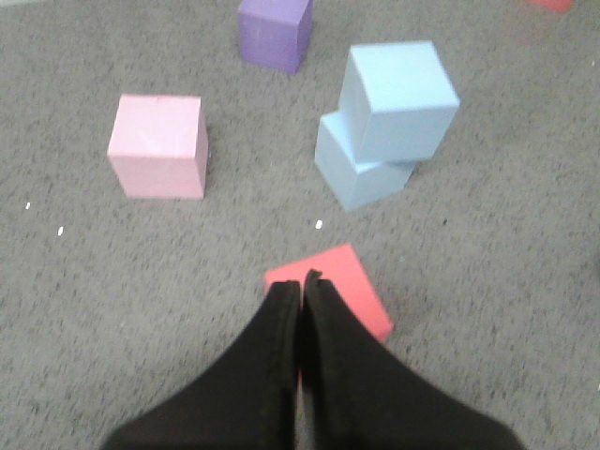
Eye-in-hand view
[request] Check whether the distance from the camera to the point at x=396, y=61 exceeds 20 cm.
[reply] Yes.
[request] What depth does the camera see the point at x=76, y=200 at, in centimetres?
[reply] Approximately 37.8 cm.
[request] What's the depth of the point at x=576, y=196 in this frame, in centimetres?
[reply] Approximately 41.2 cm.
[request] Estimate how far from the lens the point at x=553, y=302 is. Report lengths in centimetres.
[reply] Approximately 35.7 cm.
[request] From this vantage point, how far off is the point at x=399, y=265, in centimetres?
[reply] Approximately 36.5 cm.
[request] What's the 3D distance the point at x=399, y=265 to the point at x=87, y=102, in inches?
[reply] Approximately 12.6 in.
